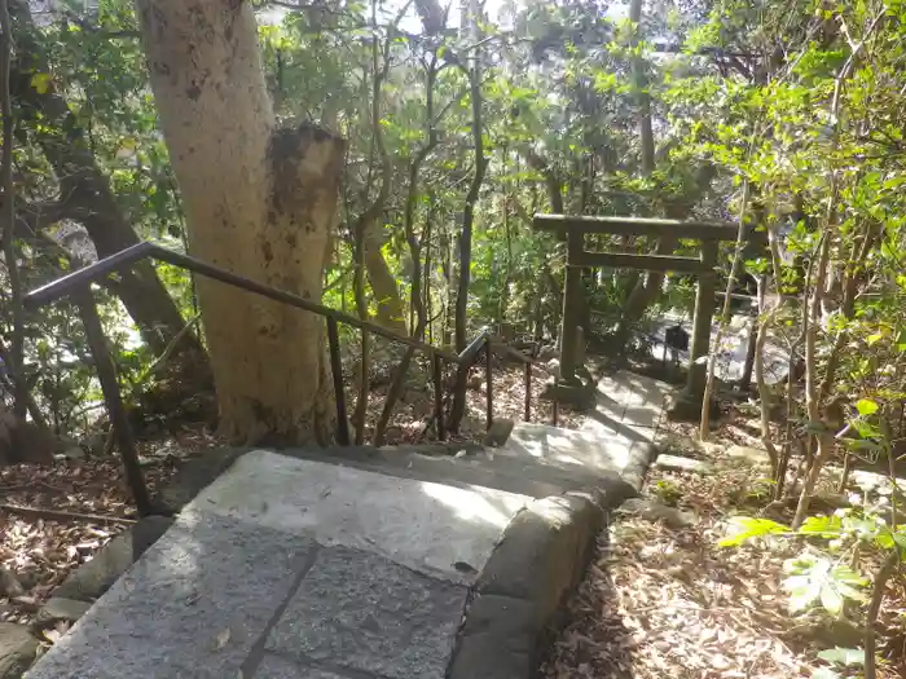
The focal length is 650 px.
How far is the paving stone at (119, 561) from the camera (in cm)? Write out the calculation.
Endpoints: (71, 599), (157, 514)
Physical span ≈ 36.9 cm
Span in the image = sqrt((157 - 71)^2 + (599 - 514)^2) = 121 px
Distance from the camera = focal length * physical span / span in the image = 650 * 36.9 / 121 = 198.2 cm
